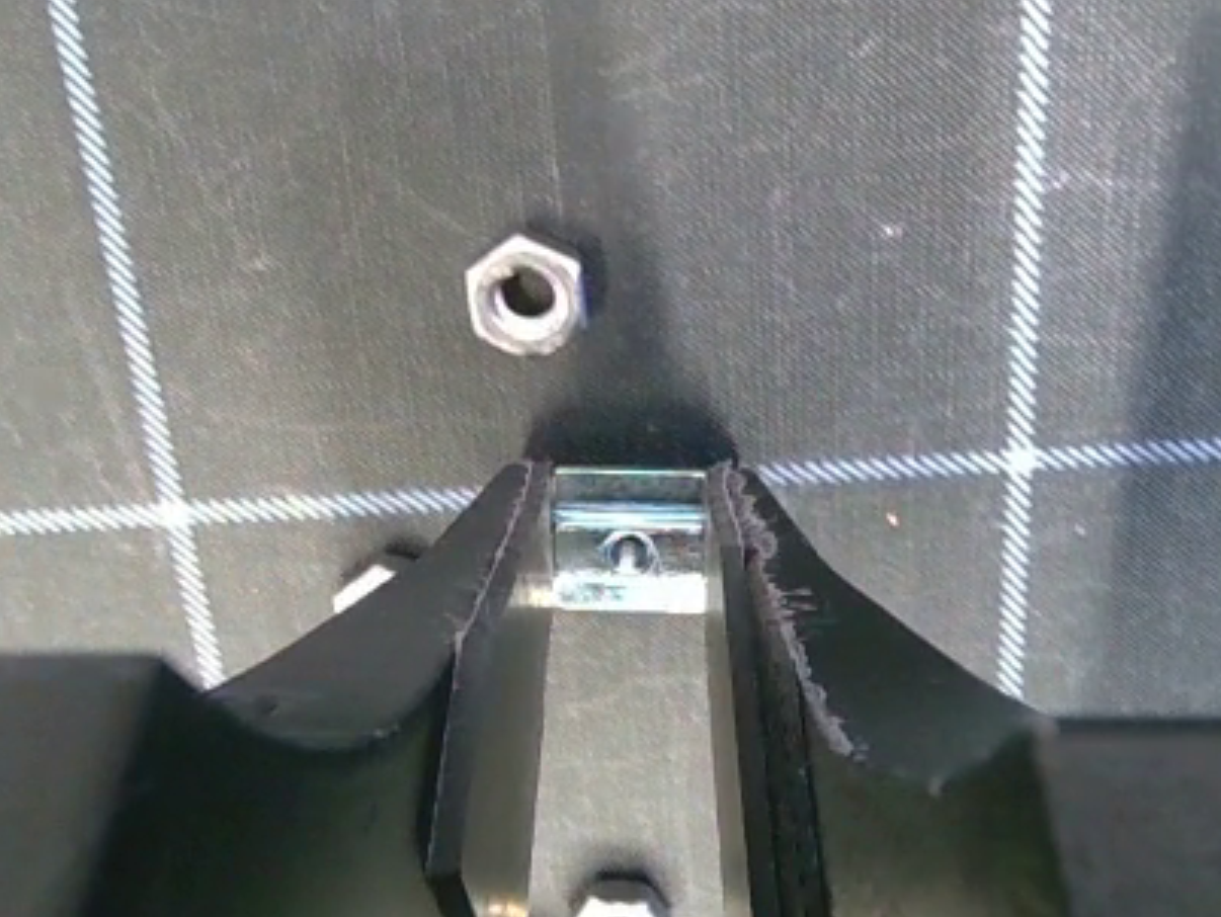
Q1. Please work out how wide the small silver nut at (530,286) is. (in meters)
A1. 0.013 m.

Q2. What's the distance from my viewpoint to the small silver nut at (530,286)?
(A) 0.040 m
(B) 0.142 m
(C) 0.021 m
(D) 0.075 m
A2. (B) 0.142 m

